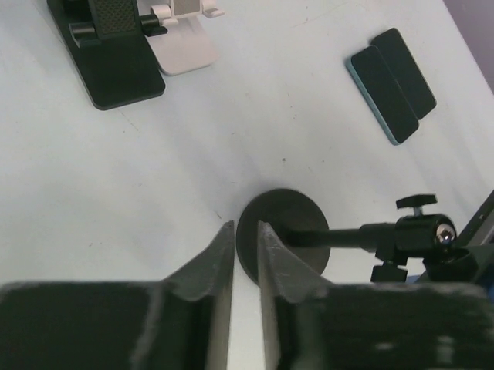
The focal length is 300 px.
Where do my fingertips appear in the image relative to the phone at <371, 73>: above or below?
below
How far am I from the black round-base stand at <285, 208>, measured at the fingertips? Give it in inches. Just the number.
7.4
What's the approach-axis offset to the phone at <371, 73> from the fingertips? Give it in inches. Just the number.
12.9
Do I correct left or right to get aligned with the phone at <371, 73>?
right
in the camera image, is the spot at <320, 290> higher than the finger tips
no
